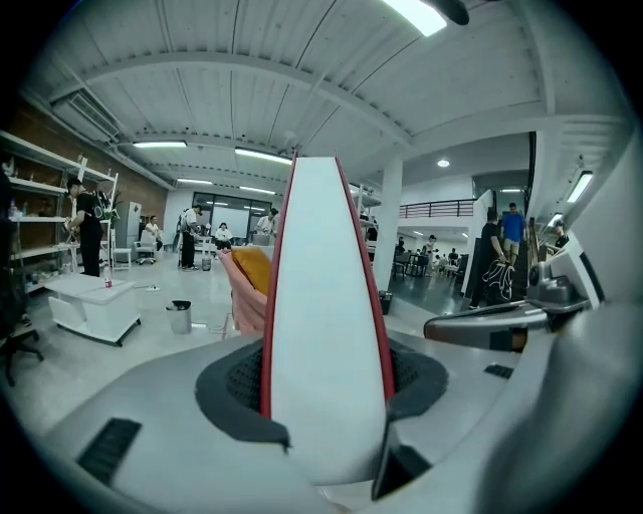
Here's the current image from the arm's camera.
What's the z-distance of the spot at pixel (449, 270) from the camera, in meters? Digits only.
5.1
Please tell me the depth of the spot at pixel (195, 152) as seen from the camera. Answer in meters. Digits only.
2.7
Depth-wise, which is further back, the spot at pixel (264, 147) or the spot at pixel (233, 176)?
spot at pixel (233, 176)
